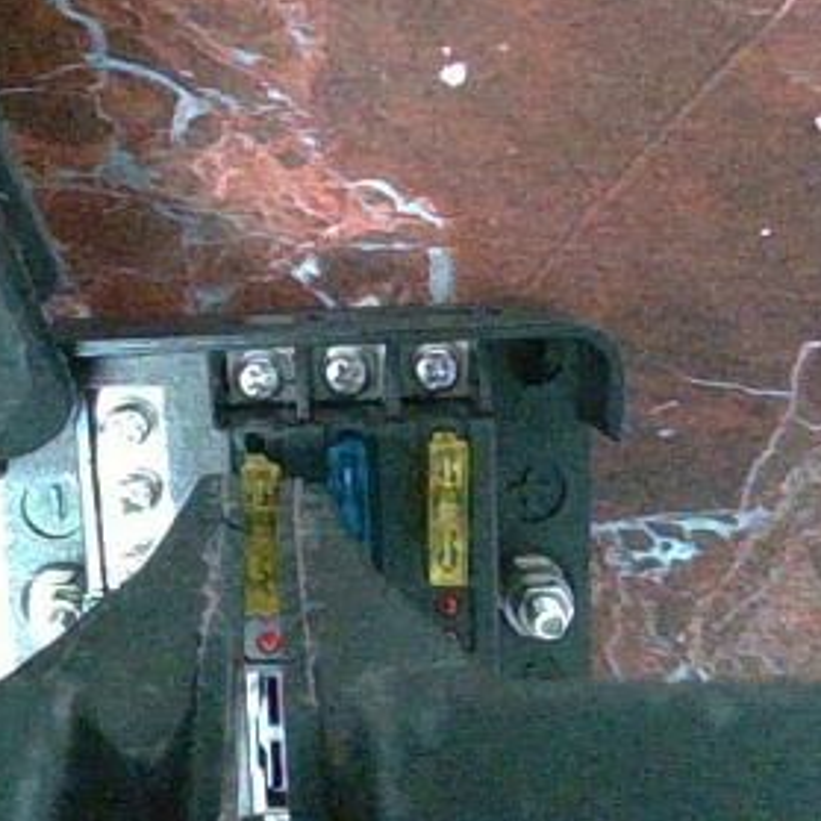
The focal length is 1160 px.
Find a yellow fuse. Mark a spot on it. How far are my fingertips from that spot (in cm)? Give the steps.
Where the fingertips would meet: pixel (231, 503), depth ~ 14.9 cm
Yellow fuse: pixel (448, 484), depth ~ 15.3 cm
Ahead = object depth - fingertip depth = 15.3 - 14.9 = 0.4 cm
Right of the fingertips ~ 2.9 cm
Down from the fingertips ~ -0.2 cm
Distance = sqrt(ahead**2 + right**2 + down**2) = sqrt(0.4**2 + 2.9**2 + (-0.2)**2) = 2.9 cm
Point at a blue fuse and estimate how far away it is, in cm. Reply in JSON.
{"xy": [348, 457], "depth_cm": 15.5}
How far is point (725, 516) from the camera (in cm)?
17.9
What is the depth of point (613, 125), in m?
0.171
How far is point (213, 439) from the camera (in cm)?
16.0
